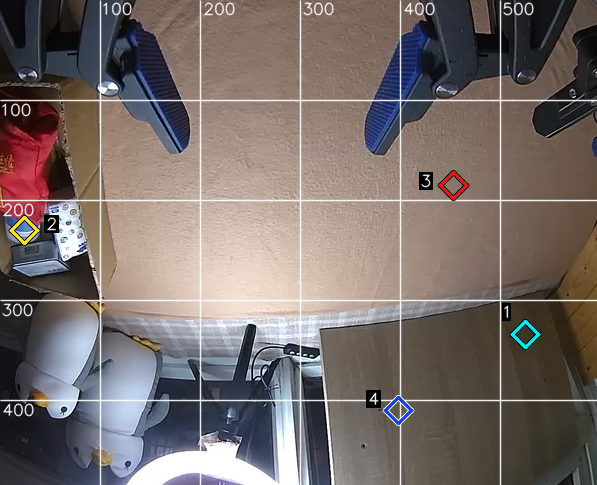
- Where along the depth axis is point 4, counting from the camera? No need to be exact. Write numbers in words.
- forty centimetres
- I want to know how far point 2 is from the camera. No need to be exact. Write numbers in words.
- twenty-two centimetres
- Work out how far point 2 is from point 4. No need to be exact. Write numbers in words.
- fifty-five centimetres
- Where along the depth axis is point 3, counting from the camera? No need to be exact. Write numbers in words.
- thirty-two centimetres
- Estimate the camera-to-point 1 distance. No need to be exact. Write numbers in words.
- forty-five centimetres
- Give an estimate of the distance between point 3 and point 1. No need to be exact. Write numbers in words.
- thirty-nine centimetres
